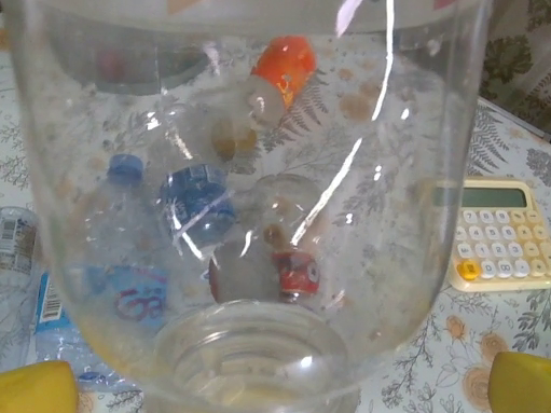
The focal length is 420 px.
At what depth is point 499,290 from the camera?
0.41 metres

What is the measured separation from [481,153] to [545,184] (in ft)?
0.27

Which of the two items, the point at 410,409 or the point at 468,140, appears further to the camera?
the point at 468,140

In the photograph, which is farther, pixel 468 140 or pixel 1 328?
pixel 468 140

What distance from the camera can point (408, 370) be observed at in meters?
0.36

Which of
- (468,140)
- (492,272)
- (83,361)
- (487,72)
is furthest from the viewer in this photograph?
(487,72)

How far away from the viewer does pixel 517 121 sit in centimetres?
57.3

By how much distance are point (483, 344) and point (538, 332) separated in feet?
0.21

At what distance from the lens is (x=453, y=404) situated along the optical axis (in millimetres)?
347

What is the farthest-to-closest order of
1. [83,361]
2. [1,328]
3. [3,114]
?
[3,114] > [1,328] > [83,361]

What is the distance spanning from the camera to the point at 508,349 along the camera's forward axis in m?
0.38

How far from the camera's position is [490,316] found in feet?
1.30

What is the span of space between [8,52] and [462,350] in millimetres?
561

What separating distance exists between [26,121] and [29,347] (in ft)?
0.74

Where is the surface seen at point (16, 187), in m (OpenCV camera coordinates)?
(-0.239, -0.018, 0.383)

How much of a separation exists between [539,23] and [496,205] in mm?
268

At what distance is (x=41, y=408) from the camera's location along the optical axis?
0.08m

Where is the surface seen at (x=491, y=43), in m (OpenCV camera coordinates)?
(0.297, -0.224, 0.586)

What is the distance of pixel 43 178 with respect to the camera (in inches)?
14.66

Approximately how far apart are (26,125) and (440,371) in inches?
17.82

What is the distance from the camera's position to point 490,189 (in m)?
0.45

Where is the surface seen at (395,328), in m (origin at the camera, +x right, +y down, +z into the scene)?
(0.105, 0.107, 0.363)

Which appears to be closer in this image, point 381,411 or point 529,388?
point 529,388
